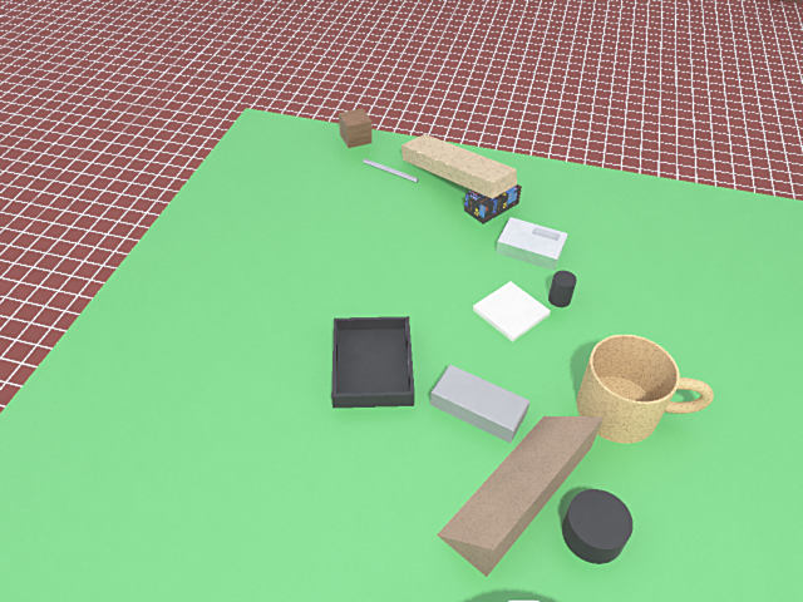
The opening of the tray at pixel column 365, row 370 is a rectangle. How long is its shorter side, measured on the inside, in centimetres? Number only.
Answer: 6.7
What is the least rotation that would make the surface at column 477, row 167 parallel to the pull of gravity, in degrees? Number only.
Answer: 78
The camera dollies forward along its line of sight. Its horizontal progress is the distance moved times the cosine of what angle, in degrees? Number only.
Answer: 47
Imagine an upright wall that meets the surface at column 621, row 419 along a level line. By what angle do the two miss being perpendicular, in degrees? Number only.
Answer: 89
